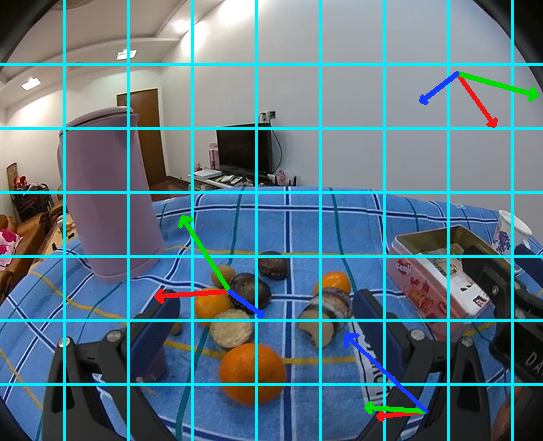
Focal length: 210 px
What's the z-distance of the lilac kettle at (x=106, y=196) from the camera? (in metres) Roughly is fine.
0.20

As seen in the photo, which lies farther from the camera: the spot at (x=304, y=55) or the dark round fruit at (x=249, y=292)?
spot at (x=304, y=55)

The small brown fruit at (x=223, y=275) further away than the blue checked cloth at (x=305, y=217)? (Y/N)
N

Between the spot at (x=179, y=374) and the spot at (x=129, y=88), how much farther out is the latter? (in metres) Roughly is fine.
2.56

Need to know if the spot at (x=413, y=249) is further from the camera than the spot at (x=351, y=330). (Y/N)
Y

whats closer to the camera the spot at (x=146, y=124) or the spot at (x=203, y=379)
spot at (x=203, y=379)

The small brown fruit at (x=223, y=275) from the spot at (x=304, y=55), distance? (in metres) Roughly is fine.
1.74

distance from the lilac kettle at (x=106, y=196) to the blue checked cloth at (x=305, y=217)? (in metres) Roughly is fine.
0.29

